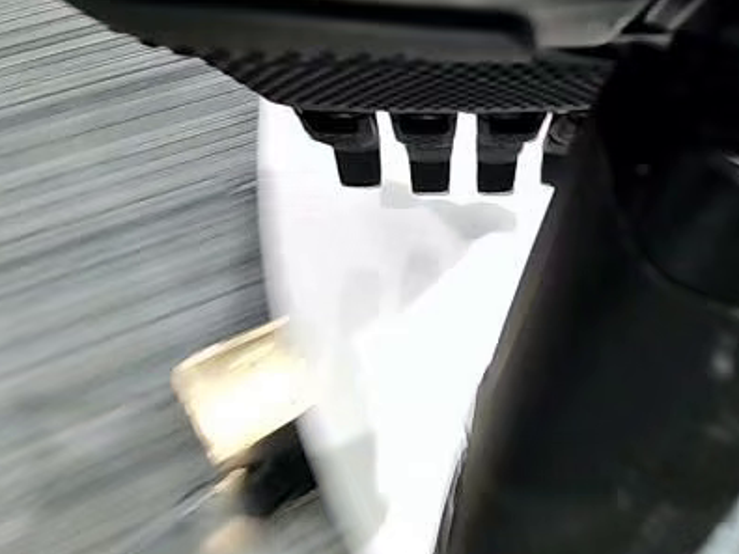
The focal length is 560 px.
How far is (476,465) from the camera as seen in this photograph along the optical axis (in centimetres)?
7.5

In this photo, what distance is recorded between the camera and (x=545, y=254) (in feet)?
0.196

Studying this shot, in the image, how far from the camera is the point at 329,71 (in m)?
0.075

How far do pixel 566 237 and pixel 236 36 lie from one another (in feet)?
0.132

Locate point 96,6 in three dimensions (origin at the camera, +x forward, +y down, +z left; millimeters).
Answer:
(61, -26, 26)

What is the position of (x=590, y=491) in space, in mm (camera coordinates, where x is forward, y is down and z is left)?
(64, 26, -26)

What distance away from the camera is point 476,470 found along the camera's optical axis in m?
0.075

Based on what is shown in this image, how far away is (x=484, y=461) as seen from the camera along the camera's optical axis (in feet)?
0.239

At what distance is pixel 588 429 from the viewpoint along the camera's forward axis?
6.0cm

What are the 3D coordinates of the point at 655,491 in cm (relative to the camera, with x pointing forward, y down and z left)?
(6.1, 2.5, -3.3)

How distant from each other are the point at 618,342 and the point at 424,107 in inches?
1.88

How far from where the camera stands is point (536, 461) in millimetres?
66

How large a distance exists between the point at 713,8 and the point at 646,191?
0.016 metres

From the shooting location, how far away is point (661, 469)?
0.194 ft

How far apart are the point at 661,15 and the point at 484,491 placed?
0.194 ft

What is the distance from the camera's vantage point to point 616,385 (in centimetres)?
5.6
